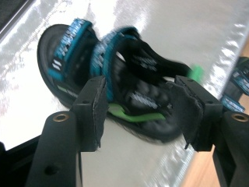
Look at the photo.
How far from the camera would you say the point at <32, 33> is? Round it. 0.22 meters
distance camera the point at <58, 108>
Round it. 0.21 meters
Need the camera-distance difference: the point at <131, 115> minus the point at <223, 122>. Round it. 0.08 meters
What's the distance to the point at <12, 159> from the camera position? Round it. 0.07 meters
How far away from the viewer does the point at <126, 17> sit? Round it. 0.23 meters
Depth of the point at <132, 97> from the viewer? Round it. 0.18 meters
